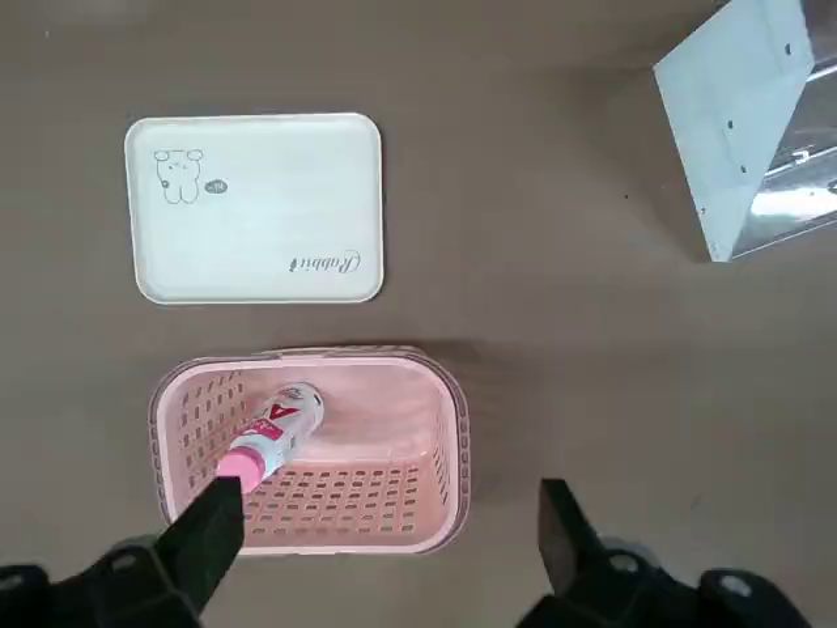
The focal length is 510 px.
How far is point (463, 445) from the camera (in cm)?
46.3
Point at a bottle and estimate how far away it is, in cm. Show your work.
Pixel: (285, 419)
Edge pixels: (253, 420), (295, 455)
Apparent span = sqrt((295 - 253)^2 + (455 - 420)^2) = 55 px
True span: about 5.5 cm
Distance from the camera = focal length * true span / apparent span = 510 * 5.5 / 55 = 51.0 cm
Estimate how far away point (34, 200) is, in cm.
62.2
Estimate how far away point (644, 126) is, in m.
0.58
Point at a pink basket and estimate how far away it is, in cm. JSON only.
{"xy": [375, 484], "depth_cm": 59.8}
